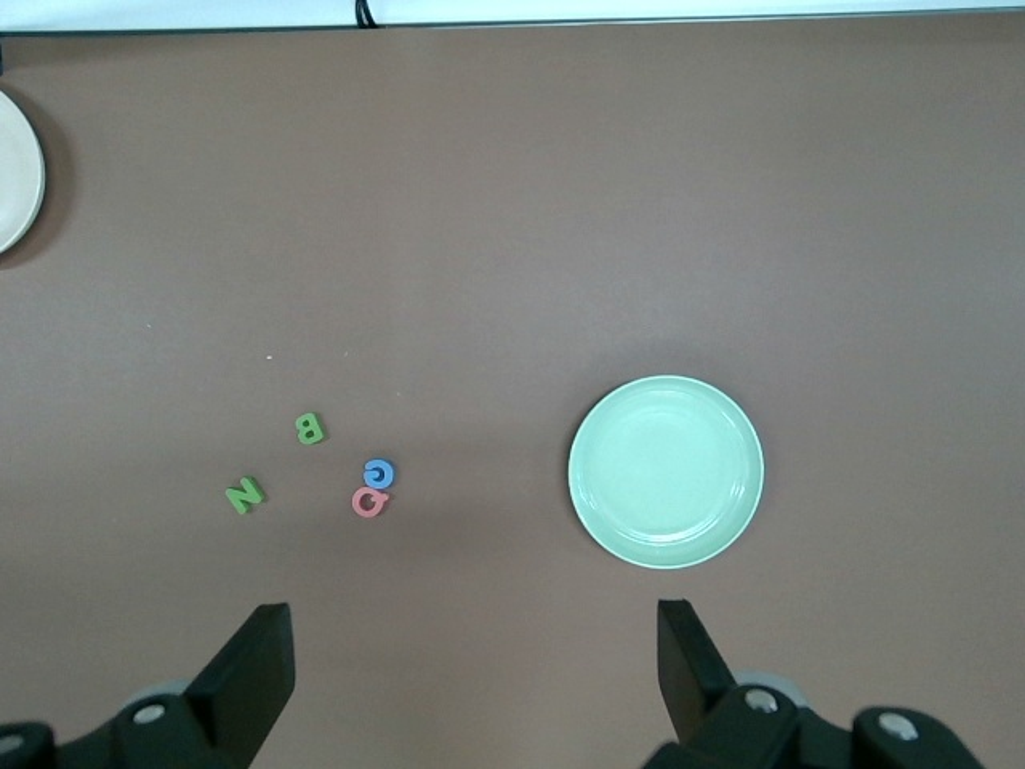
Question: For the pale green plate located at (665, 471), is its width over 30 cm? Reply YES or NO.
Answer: NO

